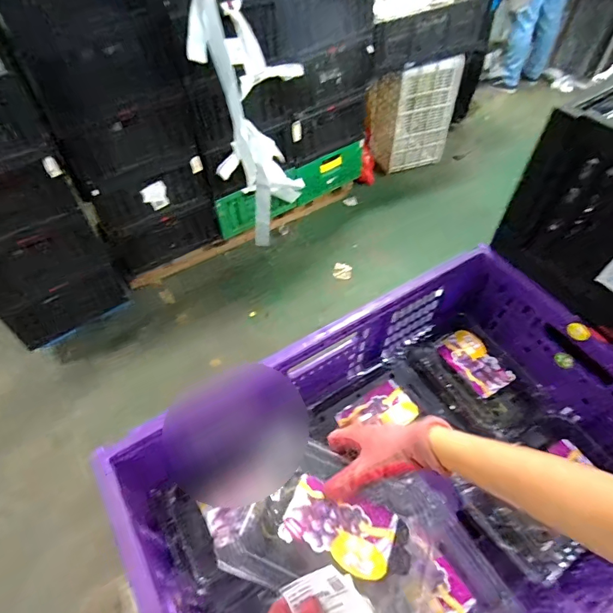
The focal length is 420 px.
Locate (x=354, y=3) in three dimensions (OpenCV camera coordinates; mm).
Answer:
(172, -1091, 1526)

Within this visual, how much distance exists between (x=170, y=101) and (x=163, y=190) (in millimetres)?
321

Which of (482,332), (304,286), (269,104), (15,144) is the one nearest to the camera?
(482,332)

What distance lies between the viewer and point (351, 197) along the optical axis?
2267 mm

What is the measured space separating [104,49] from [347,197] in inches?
52.05

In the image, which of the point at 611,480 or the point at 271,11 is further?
the point at 271,11

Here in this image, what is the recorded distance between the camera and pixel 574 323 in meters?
0.57

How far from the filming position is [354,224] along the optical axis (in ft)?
7.54

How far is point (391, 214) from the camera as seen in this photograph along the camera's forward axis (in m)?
2.33

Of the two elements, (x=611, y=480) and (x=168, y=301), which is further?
(x=168, y=301)

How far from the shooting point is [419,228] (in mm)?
2301

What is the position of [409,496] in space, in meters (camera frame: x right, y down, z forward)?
(0.134, 0.246, 0.551)

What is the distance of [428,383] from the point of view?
2.179 feet

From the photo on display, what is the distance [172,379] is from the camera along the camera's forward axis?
72.08 inches

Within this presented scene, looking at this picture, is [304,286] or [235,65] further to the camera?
[304,286]

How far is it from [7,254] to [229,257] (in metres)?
0.90

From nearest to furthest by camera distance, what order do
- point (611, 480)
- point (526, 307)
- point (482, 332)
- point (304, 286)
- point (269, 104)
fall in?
point (611, 480) < point (526, 307) < point (482, 332) < point (269, 104) < point (304, 286)

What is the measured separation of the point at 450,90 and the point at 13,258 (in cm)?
217.3

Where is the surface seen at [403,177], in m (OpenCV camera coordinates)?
(0.559, -0.741, 2.434)

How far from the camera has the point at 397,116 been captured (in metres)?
2.26

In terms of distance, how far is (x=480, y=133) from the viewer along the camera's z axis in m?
2.31

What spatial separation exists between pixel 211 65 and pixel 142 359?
44.32 inches

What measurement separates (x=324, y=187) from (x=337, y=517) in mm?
1829
